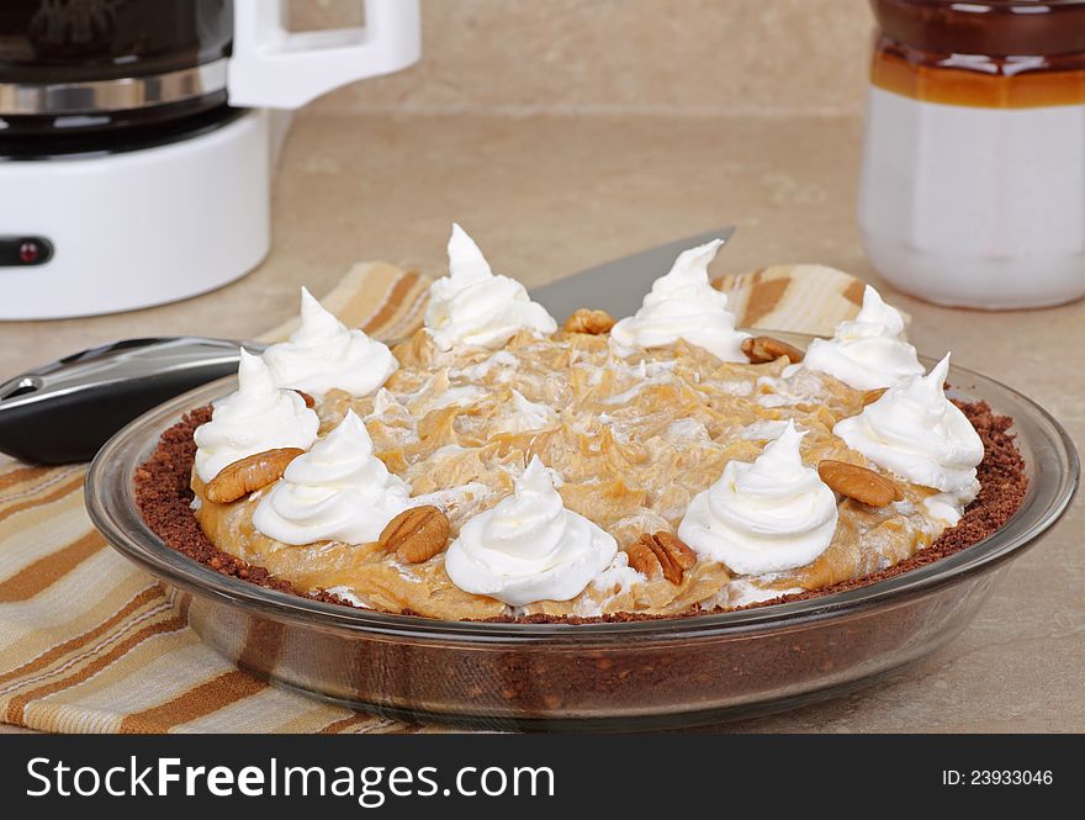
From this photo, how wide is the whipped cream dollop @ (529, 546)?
1.5 inches
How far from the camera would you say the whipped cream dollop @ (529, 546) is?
22.2 inches
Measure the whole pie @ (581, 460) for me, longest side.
8.6 inches
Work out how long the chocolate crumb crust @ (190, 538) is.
8.8 inches
